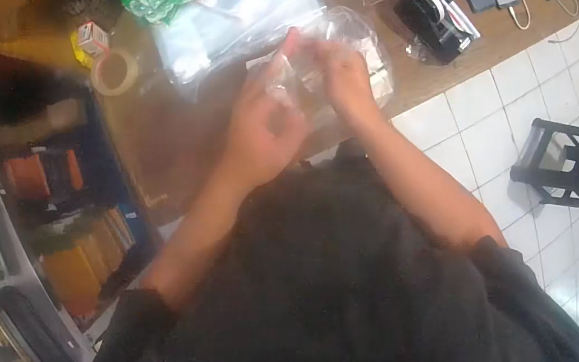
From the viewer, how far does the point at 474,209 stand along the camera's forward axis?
0.385 m

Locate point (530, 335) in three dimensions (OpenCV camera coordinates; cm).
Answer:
(29.8, 21.0, 32.5)

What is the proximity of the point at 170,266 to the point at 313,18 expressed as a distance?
1.643 feet

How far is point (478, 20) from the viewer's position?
2.078ft

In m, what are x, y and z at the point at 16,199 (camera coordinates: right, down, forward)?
(-1.123, 0.127, 1.089)

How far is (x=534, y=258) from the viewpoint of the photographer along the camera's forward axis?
5.660ft

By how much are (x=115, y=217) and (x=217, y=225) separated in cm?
117.3

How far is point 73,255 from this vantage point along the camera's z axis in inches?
39.62

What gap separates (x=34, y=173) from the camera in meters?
1.165

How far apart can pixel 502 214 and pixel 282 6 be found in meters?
1.714

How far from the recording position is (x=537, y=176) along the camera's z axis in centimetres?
153.2

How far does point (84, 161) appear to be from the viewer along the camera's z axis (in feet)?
4.683

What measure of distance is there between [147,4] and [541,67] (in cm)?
196.2

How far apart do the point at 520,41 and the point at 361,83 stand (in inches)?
22.64

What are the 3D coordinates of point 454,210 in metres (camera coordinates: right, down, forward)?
(0.199, 0.041, 0.383)

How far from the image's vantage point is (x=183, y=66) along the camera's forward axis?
2.022ft

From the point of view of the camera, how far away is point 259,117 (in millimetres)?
332
